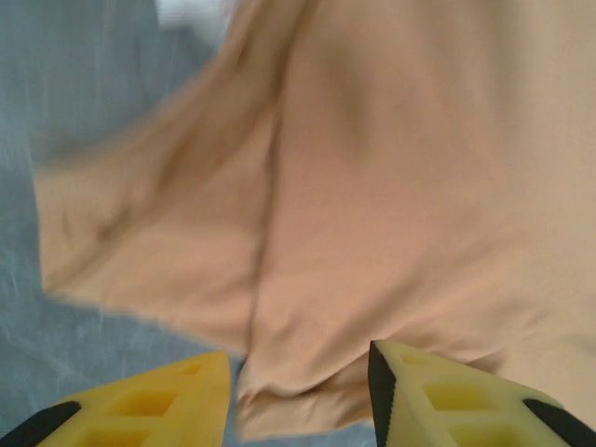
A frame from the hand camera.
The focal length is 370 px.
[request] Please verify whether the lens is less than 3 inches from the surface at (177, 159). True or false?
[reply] false
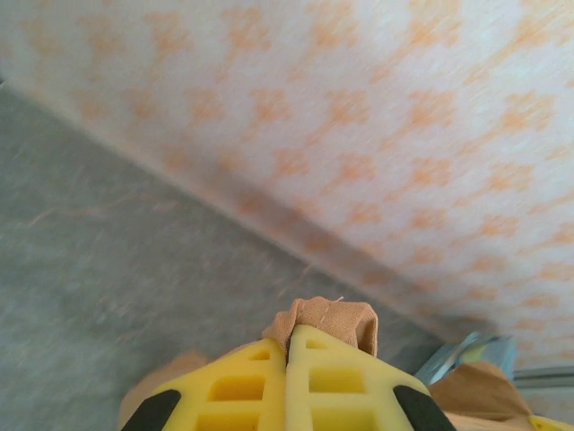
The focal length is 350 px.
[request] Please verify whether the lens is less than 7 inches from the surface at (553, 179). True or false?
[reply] false
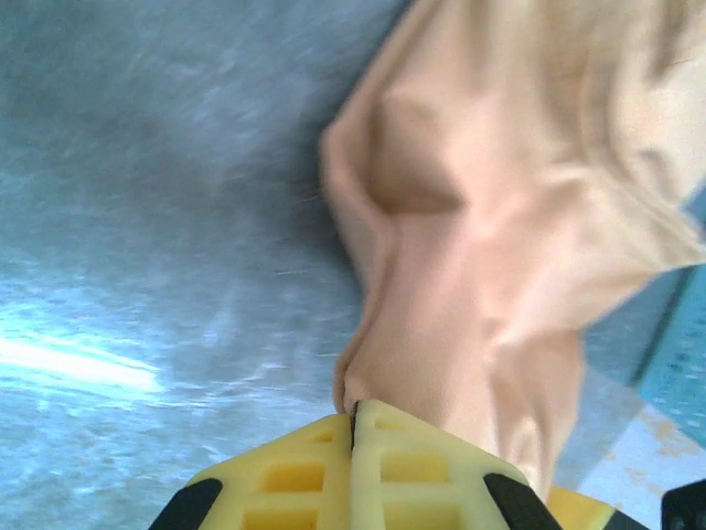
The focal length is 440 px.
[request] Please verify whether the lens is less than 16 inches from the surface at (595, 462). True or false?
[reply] false
